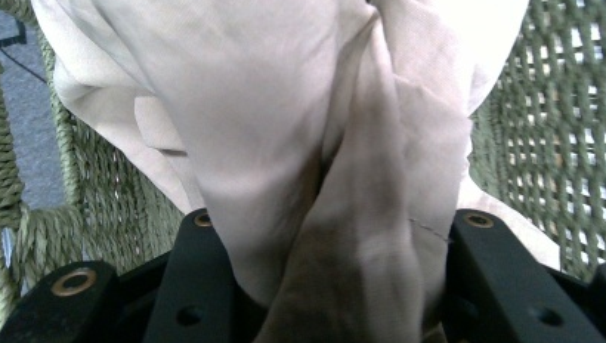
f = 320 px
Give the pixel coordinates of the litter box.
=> I can't tell, because I don't see any litter box.
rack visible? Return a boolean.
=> False
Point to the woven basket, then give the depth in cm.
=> <559, 141>, 17.5 centimeters
